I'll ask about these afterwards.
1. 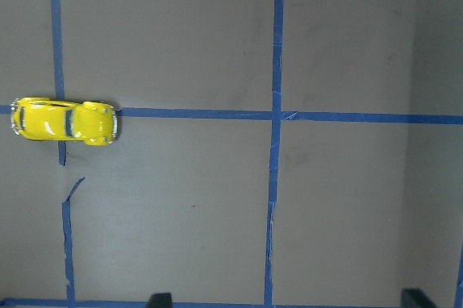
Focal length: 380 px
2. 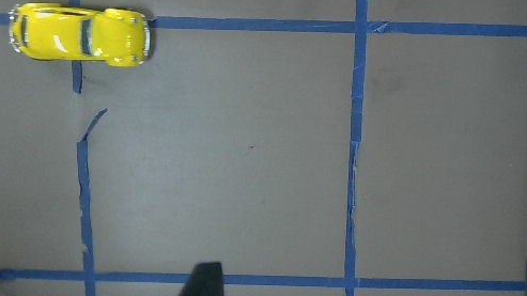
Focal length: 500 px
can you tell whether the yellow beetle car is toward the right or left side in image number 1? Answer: Left
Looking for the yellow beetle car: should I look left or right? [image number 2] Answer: Left
